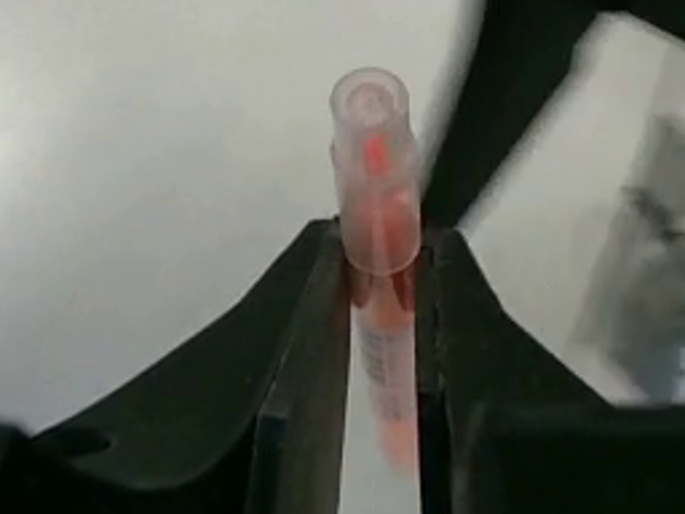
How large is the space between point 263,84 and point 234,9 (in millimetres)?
38

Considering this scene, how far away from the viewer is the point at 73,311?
0.409 metres

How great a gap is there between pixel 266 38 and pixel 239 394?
1.398ft

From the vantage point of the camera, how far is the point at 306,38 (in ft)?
1.686

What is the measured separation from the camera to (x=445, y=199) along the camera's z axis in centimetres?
19.7

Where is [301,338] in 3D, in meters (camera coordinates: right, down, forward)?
(-0.004, 0.008, 0.103)

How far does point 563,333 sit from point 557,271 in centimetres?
3.5

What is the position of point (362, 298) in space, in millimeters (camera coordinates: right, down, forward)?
(3, 5, 143)

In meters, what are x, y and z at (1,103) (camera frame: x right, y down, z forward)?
(-0.131, -0.060, 0.409)

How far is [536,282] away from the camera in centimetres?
57.4

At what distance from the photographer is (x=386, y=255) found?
0.138m

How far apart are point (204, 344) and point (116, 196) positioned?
1.109 ft

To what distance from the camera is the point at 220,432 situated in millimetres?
79

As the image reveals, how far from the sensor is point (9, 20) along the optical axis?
1.373 feet

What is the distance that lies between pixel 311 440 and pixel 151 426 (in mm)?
31

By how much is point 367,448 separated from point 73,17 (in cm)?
22.5

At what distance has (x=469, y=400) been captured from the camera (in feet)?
0.280

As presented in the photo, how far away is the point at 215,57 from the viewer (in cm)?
47.6
